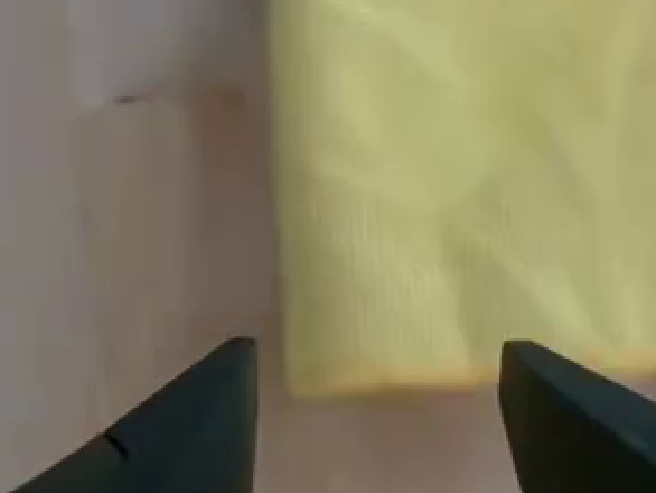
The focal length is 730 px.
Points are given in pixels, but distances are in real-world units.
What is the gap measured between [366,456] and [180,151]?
87 millimetres

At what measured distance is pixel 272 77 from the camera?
0.568ft

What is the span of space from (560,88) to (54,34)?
126mm

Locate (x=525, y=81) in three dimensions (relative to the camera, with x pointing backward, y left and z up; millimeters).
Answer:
(-176, -48, 40)

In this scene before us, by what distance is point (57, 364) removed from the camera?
0.173 meters

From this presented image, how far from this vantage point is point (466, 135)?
17.3cm

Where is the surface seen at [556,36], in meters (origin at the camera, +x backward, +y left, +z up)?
(-0.178, -0.056, 0.051)

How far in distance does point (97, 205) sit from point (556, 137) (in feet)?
0.370

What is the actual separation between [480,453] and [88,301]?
101mm

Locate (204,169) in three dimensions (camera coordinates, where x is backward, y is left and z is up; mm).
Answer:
(-180, 31, 19)

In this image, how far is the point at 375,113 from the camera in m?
0.170

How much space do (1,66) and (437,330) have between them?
12.5cm

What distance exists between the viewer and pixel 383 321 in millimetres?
164

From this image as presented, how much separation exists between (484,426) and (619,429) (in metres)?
0.101

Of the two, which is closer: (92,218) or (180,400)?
(180,400)

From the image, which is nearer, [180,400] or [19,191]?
[180,400]

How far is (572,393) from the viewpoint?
0.088m

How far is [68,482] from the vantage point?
6.3 cm

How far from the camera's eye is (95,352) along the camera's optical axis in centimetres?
17.4

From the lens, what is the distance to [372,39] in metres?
0.172
